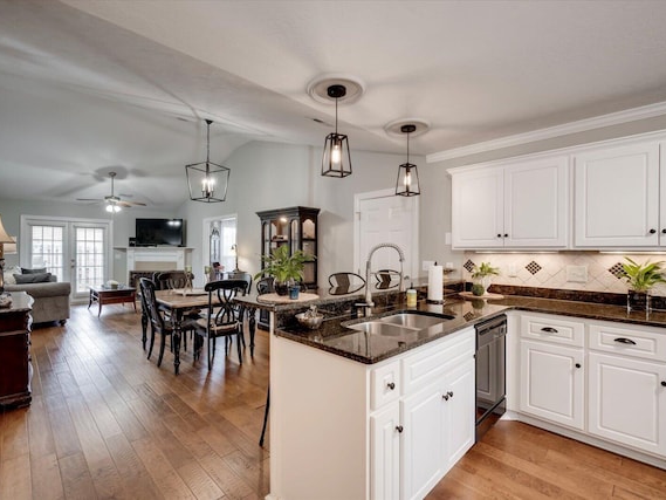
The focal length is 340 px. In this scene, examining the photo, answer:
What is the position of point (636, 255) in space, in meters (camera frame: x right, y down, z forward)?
(2.34, 0.05, 2.68)

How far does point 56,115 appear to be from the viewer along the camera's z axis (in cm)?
478

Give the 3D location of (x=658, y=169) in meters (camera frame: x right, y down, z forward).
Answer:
(2.20, -0.55, 2.36)

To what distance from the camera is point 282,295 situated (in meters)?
2.05

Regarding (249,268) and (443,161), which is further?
(249,268)

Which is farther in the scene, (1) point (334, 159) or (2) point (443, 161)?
(2) point (443, 161)

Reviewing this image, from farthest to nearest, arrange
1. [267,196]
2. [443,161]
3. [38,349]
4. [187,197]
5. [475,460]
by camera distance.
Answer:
[187,197] > [267,196] > [38,349] > [443,161] > [475,460]

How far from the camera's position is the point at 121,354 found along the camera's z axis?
419 cm

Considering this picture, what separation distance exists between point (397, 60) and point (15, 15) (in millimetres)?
2499

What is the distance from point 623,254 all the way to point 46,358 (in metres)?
6.06

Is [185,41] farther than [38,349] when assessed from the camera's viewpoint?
No

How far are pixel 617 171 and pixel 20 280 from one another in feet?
27.3

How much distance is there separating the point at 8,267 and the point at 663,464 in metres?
10.1

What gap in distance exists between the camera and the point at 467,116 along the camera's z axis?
2.67 metres

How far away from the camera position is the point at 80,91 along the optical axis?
395 centimetres

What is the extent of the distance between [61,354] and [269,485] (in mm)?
3834

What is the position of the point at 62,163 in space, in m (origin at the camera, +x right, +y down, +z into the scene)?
(-5.17, -1.65, 6.28)

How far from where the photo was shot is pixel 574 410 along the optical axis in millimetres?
2409

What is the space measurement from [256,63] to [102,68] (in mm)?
1709

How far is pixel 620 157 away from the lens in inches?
98.1

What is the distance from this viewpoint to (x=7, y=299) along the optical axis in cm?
308

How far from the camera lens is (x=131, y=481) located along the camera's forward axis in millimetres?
1929

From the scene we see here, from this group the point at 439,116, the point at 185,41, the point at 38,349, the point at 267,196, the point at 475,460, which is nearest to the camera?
the point at 185,41
